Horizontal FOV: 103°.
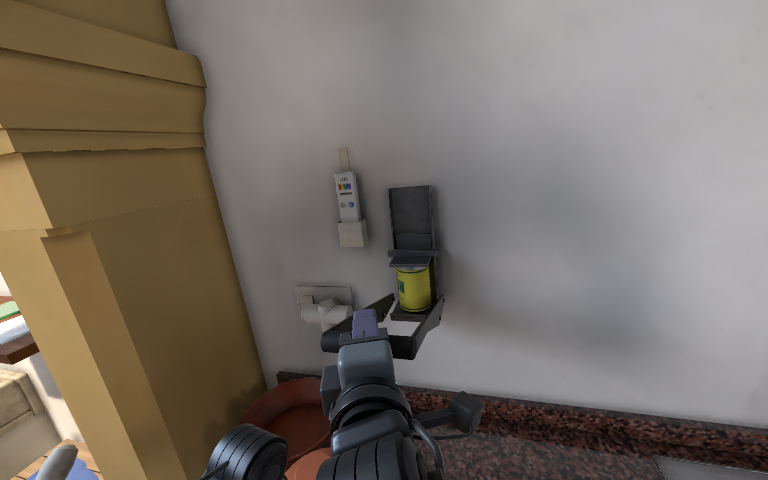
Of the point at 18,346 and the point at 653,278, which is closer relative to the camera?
the point at 653,278

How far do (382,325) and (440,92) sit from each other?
0.52 m

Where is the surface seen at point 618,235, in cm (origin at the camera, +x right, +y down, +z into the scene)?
(41.9, -0.8, 54.5)

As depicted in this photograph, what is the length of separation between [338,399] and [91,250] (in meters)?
0.54

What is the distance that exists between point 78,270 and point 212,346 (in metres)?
0.32

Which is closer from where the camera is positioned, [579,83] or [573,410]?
[579,83]

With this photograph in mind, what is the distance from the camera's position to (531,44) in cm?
49.8

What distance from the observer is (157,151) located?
62.5 centimetres

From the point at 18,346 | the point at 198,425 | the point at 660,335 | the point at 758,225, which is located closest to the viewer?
the point at 758,225

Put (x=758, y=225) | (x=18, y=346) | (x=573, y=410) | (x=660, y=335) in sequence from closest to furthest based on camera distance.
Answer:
(x=758, y=225), (x=660, y=335), (x=573, y=410), (x=18, y=346)

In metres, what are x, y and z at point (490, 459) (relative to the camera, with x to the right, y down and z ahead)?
(0.217, 0.448, 0.624)

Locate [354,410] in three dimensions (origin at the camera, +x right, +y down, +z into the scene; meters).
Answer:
(-0.023, 0.136, 0.243)

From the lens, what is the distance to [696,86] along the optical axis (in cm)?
45.8

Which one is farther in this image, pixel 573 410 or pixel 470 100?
pixel 573 410

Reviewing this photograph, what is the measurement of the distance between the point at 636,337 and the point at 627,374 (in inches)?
3.42

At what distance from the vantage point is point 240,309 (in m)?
0.83

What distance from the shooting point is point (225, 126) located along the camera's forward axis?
2.292ft

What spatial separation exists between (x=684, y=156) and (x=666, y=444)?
0.56m

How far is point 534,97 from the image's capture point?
0.52 m

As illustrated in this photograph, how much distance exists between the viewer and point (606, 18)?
18.23 inches

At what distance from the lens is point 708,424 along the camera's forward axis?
59.1 centimetres

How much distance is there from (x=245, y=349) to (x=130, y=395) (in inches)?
10.95

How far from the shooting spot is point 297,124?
2.130 ft
